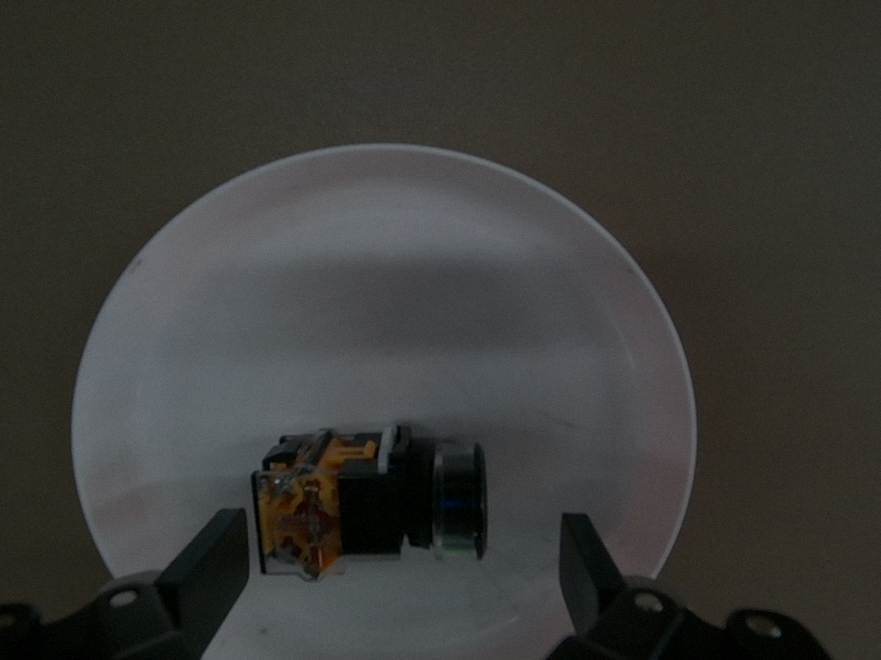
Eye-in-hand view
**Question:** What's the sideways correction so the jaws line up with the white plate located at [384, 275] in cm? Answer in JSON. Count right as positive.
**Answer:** {"right_cm": -0.7}

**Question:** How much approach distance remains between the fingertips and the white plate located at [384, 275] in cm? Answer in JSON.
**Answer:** {"value_cm": 0.9}

